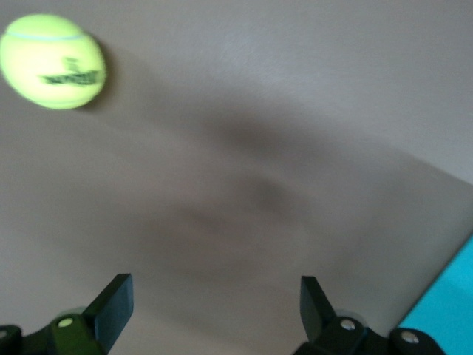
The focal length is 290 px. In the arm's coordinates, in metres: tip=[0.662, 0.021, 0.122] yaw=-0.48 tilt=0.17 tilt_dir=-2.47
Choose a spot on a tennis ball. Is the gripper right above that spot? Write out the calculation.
Tennis ball: at (52, 62)
Going straight down, the gripper lands at: (234, 206)
Offset right in the image ≈ -0.122 m
Offset up in the image ≈ 0.129 m
Image right, in the arm's axes = (cos(yaw), sin(yaw)) = (cos(-0.48), sin(-0.48)) = (0.887, -0.462)
Image up, in the arm's axes = (-sin(yaw), cos(yaw)) = (0.462, 0.887)
Move = offset right × image right + offset up × image up = -0.122 × (0.887, -0.462) + 0.129 × (0.462, 0.887) = (-0.049, 0.171) m
Target = tip + move = (0.662, 0.021) + (-0.049, 0.171) = (0.613, 0.192) m
Length of the move = √((-0.049)² + 0.171²) = 0.178 m
Lined up (within 0.02 m)? 0.178 ≥ 0.02, so no
